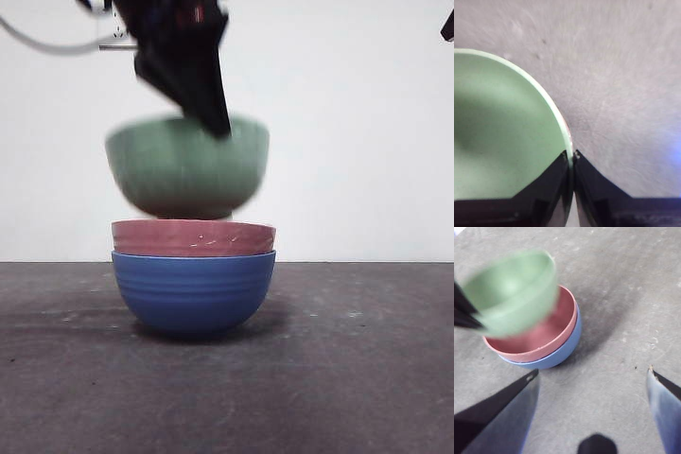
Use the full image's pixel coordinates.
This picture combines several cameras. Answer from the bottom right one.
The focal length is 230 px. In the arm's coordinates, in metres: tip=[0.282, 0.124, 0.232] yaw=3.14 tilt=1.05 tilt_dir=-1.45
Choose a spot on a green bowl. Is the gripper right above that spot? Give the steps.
Green bowl: pixel (509, 292)
Spot straight below the gripper: (628, 451)
Offset right in the picture ≈ -0.162 m
Offset up in the picture ≈ 0.219 m
Picture right, in the arm's axes = (cos(yaw), sin(yaw)) = (cos(3.14), sin(3.14)) = (-1.000, 0.002)
Picture up, in the arm's axes = (-sin(yaw), cos(yaw)) = (-0.002, -1.000)
Move = offset right × picture right + offset up × picture up = -0.162 × (-1.000, 0.002) + 0.219 × (-0.002, -1.000) = (0.162, -0.219) m
New position = tip + move = (0.282, 0.124) + (0.162, -0.219) = (0.444, -0.095) m
Length of the move = √(0.162² + (-0.219)²) = 0.272 m
Lined up (within 0.02 m)? 0.272 ≥ 0.02, so no
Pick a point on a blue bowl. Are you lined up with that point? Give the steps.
Blue bowl: pixel (561, 351)
Spot straight below the gripper: (628, 451)
Offset right in the picture ≈ -0.079 m
Offset up in the picture ≈ 0.121 m
Picture right, in the arm's axes = (cos(yaw), sin(yaw)) = (cos(3.14), sin(3.14)) = (-1.000, 0.002)
Picture up, in the arm's axes = (-sin(yaw), cos(yaw)) = (-0.002, -1.000)
Move = offset right × picture right + offset up × picture up = -0.079 × (-1.000, 0.002) + 0.121 × (-0.002, -1.000) = (0.079, -0.121) m
New position = tip + move = (0.282, 0.124) + (0.079, -0.121) = (0.361, 0.003) m
Length of the move = √(0.079² + (-0.121)²) = 0.145 m
Lined up (within 0.02 m)? 0.145 ≥ 0.02, so no
